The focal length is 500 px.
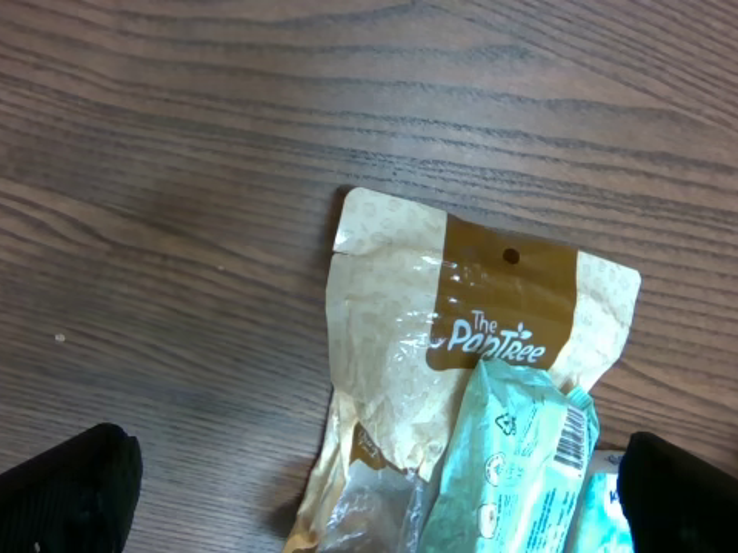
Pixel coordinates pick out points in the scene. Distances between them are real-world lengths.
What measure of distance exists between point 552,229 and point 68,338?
0.22 meters

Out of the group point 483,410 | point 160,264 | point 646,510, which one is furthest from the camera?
point 160,264

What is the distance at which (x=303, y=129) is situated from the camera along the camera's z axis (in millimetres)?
211

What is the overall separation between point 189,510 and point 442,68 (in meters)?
0.24

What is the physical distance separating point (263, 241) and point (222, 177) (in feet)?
0.10

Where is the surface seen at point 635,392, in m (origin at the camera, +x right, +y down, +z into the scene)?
(0.140, 0.061, 0.258)

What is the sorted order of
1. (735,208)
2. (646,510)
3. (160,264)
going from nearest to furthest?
1. (646,510)
2. (160,264)
3. (735,208)

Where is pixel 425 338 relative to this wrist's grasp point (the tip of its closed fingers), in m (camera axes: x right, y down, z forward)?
(0.022, -0.010, 0.101)

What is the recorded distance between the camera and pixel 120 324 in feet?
0.72

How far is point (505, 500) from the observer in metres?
0.20

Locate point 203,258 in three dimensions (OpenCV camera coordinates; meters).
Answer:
(-0.072, -0.008, 0.217)

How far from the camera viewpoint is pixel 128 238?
21.2 centimetres

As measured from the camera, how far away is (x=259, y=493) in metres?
0.24

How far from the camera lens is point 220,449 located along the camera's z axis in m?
0.24

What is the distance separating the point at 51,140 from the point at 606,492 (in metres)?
0.29

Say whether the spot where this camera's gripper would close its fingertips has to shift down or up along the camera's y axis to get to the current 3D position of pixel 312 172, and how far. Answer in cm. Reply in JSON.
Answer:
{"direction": "up", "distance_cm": 7.9}

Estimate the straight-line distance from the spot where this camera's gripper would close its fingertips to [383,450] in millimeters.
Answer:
114

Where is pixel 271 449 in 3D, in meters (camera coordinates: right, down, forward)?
(-0.047, 0.083, 0.240)

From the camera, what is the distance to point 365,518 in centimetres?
22.4

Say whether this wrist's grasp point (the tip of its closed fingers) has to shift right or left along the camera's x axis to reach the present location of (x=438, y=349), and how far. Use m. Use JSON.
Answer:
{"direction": "right", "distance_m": 0.027}

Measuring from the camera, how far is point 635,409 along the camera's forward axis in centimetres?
26.0

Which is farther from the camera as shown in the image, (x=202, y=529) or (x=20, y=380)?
(x=202, y=529)

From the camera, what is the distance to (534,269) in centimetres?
21.7

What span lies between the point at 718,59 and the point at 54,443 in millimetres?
352

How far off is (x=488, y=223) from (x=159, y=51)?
6.13 inches

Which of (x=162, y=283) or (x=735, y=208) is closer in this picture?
(x=162, y=283)
